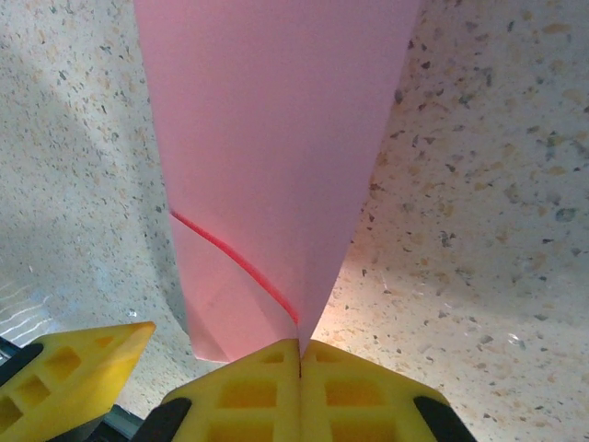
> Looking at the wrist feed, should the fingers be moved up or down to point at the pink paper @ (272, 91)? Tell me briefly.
It has to go up to point at the pink paper @ (272, 91).
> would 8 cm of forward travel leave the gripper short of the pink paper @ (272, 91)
no
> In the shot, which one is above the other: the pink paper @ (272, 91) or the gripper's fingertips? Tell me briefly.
In the shot, the pink paper @ (272, 91) is above the gripper's fingertips.
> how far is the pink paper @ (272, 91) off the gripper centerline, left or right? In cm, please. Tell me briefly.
That's 0.8 cm left.
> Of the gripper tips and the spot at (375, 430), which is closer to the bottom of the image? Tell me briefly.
The spot at (375, 430) is nearer the bottom of the image than the gripper tips.
